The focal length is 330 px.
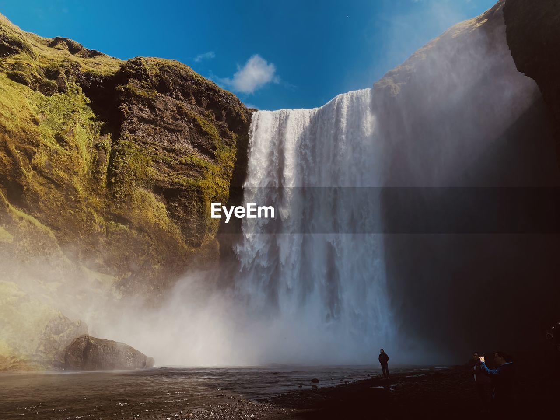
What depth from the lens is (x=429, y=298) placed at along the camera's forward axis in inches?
1076

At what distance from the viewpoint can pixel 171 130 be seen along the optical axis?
31234 millimetres

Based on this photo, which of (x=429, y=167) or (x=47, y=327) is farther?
(x=429, y=167)

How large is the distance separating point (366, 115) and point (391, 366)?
21849mm

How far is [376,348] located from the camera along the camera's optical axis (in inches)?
997

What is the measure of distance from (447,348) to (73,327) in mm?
25811

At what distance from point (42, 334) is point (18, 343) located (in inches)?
39.3

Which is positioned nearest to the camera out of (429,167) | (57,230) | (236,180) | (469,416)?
(469,416)

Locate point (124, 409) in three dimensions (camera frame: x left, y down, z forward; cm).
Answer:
(360, 463, 773)

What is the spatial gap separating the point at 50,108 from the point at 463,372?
3233 centimetres

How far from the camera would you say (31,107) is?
24.5 metres

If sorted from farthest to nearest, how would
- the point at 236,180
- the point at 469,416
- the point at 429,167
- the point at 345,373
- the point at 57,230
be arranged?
the point at 236,180 > the point at 429,167 > the point at 57,230 > the point at 345,373 > the point at 469,416

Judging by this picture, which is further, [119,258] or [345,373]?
[119,258]

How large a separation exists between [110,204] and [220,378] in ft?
58.1

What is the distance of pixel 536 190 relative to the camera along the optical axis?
21594mm

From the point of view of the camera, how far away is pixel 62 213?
23.4 meters

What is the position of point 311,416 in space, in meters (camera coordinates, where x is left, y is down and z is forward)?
(-0.69, 4.51, 7.28)

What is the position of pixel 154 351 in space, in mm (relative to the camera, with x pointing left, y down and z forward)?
(9288, 10520, 24688)

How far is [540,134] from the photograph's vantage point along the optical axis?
21.1 metres

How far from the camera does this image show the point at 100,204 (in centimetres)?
2562

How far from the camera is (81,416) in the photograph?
6.97m

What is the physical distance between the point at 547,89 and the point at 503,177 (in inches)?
354
